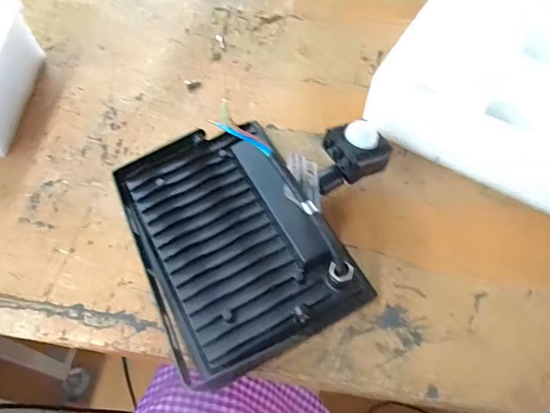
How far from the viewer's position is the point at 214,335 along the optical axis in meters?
0.30

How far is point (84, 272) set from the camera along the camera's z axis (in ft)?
1.12

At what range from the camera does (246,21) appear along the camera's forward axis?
0.48 m

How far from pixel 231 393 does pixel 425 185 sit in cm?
28.0

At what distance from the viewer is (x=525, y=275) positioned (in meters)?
0.32

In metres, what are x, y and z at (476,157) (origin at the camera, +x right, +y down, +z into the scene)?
(0.163, -0.040, 0.369)

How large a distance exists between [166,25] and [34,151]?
0.616 feet

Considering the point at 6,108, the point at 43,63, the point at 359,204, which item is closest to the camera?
the point at 359,204

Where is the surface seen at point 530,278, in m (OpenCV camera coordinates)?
(0.180, 0.051, 0.321)

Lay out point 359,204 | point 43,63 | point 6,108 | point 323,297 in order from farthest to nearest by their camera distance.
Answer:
point 43,63, point 6,108, point 359,204, point 323,297

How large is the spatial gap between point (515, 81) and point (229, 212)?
0.25 m

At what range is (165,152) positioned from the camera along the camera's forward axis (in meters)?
0.37

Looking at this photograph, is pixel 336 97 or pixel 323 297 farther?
pixel 336 97

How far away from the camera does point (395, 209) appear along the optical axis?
0.36 meters

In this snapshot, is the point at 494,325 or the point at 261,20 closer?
the point at 494,325

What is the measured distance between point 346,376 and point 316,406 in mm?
268

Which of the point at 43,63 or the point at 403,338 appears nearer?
the point at 403,338

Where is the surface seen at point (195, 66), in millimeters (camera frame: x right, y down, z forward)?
(-77, -136, 446)

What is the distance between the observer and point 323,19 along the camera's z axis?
47.5 cm

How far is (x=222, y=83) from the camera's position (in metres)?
0.43

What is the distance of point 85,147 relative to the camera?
39.9 cm

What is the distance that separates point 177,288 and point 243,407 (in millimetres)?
209

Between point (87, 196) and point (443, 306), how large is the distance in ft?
0.94
